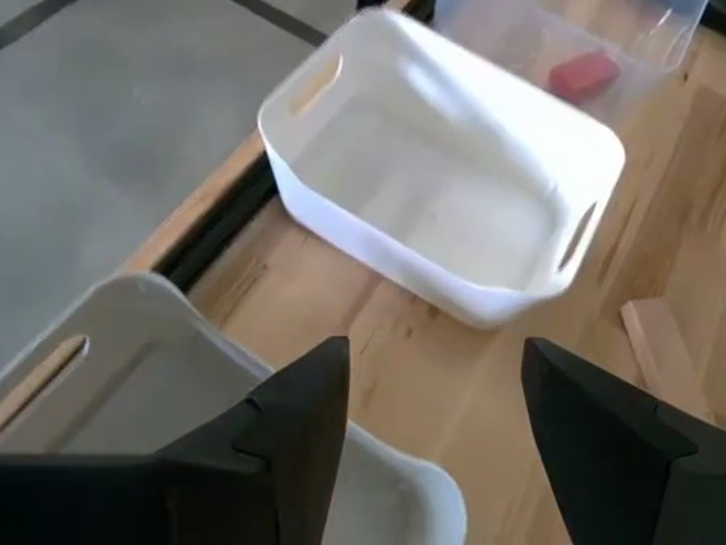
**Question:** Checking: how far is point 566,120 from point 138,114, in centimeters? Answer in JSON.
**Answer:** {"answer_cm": 141.3}

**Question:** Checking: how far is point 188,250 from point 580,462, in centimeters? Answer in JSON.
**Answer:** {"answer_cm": 27.8}

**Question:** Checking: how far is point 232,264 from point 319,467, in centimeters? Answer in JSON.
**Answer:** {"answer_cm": 25.8}

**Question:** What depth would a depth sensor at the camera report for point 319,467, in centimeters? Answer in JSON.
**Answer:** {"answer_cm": 7.9}

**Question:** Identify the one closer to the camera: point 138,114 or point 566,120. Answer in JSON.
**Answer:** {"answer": "point 566,120"}

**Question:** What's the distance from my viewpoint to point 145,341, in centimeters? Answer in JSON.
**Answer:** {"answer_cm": 28.0}

